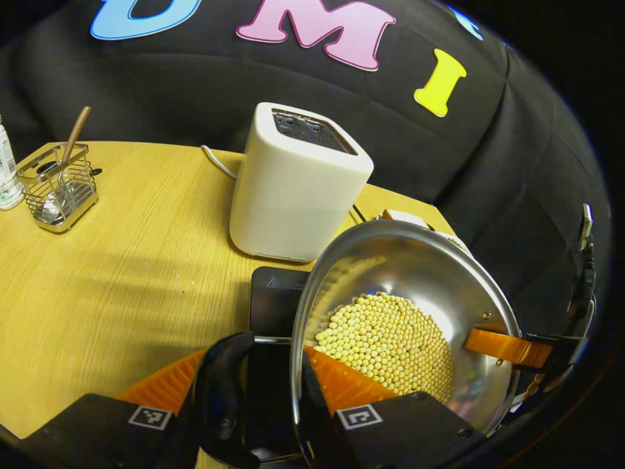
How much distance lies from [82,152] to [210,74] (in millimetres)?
395

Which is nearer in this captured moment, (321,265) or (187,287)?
(321,265)

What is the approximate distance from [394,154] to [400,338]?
0.66 metres

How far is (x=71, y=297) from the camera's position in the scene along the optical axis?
0.15 m

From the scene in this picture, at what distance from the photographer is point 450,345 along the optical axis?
8.80 inches

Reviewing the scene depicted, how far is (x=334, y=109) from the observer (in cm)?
56.0

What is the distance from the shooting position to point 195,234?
0.29 meters

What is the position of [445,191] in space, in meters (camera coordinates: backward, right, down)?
(-0.872, 0.561, -0.203)

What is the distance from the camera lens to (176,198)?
32.8 centimetres

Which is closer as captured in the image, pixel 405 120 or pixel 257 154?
pixel 257 154

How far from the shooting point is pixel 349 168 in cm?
20.9

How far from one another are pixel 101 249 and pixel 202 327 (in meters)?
0.17

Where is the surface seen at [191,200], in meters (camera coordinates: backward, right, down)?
(-0.339, -0.185, -0.063)

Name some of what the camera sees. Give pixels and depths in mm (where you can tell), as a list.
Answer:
- small bottle (1, 164)
- white toaster (292, 183): 213 mm
- wire basket (60, 187)
- shiny steel pot (411, 272): 248 mm
- black induction cooktop (274, 295)

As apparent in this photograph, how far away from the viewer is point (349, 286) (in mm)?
219

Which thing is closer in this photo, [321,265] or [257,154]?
[321,265]

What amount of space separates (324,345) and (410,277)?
133 millimetres

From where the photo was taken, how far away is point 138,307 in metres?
0.19
